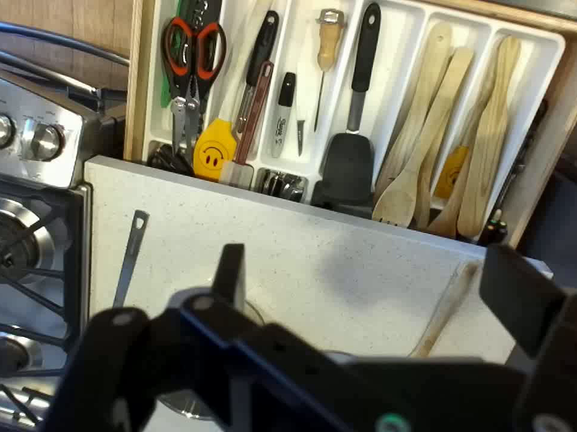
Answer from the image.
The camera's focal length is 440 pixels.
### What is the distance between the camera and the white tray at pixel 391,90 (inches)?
26 in.

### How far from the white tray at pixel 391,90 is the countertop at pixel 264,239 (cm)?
29 cm.

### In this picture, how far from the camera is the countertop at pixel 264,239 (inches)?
25 in.

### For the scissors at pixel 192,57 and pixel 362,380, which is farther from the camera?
The scissors at pixel 192,57.

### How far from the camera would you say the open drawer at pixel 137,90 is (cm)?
66 cm.

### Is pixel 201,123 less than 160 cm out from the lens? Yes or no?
Yes.

